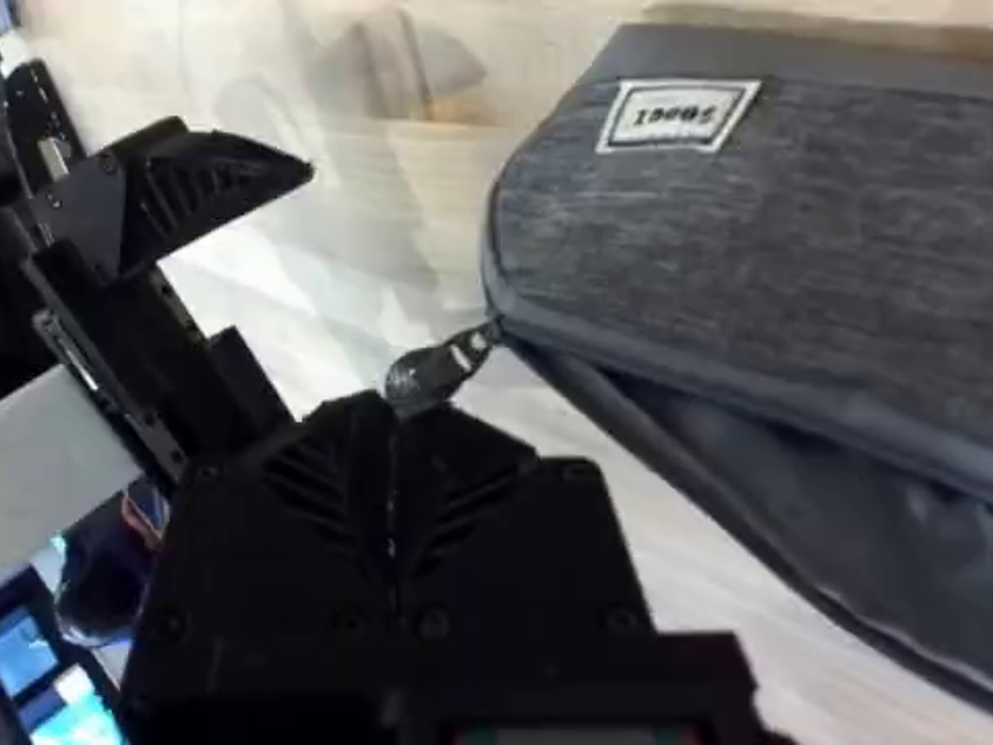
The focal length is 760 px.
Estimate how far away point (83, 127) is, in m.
0.631
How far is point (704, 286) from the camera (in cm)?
15.5
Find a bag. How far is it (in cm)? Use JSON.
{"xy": [760, 255], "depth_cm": 15.4}
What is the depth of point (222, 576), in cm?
12.0
